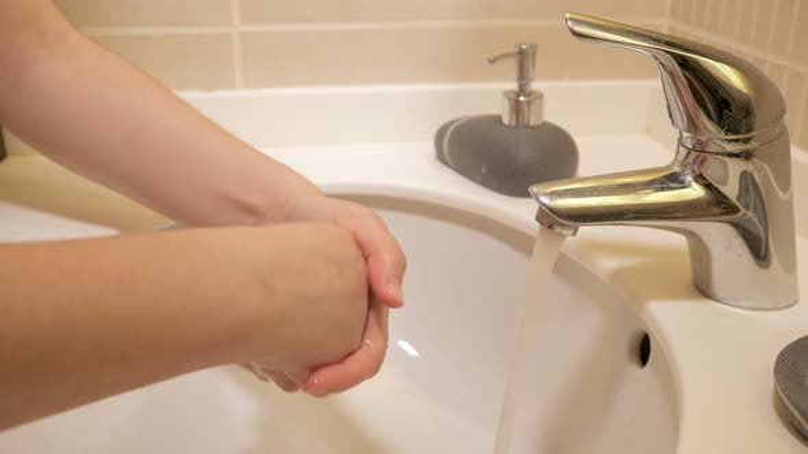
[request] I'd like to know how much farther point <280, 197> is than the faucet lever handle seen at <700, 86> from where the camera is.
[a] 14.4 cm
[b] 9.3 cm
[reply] [b]
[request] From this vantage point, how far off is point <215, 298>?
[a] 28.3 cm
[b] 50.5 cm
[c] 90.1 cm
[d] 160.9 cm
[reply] [b]
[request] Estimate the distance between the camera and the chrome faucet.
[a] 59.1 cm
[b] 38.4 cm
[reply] [a]
